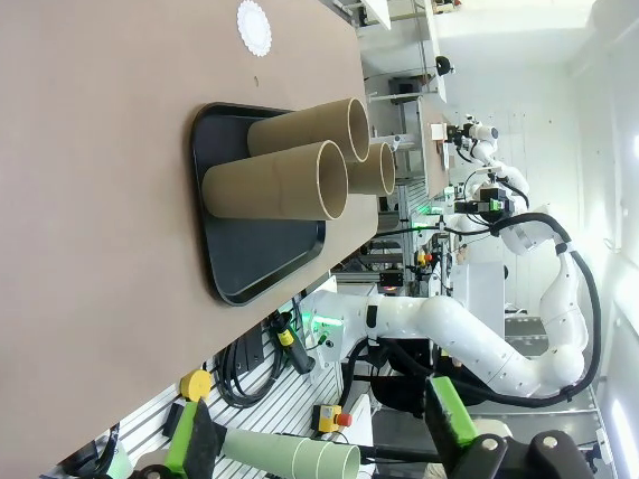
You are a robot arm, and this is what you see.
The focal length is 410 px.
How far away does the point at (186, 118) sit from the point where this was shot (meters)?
0.431m
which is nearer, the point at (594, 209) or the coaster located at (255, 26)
the coaster located at (255, 26)
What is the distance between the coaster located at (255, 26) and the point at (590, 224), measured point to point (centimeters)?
521.7cm
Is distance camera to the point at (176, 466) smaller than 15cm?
yep
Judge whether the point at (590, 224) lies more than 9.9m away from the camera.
nope
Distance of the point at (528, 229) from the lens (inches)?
37.4in
